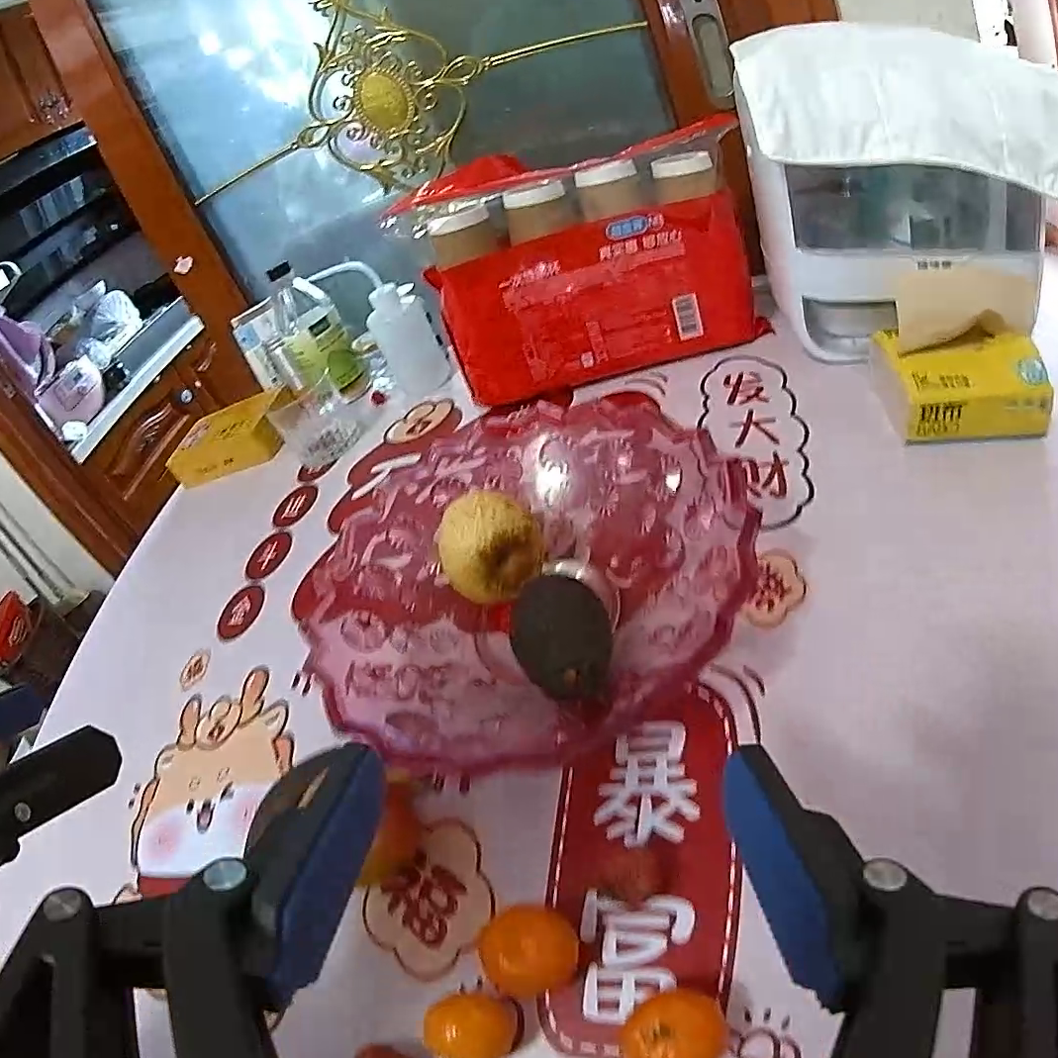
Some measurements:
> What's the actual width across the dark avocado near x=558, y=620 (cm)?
Close to 5.3 cm.
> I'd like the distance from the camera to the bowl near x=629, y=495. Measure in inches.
Depth: 15.7 in.
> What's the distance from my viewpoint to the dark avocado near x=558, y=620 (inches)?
About 12.4 in from the camera.
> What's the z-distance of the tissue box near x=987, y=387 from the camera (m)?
About 0.333 m.
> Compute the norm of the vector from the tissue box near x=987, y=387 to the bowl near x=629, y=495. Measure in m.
0.280 m or so.
